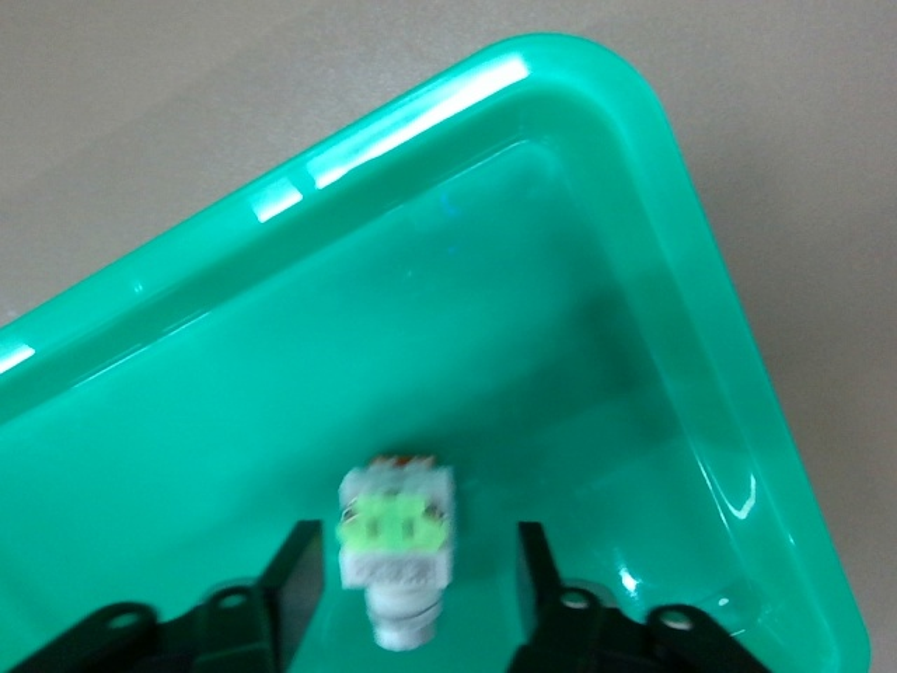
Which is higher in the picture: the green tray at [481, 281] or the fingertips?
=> the green tray at [481, 281]
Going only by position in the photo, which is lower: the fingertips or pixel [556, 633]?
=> pixel [556, 633]
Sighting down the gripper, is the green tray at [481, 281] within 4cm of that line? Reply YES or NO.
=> NO
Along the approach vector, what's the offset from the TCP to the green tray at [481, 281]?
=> about 3cm
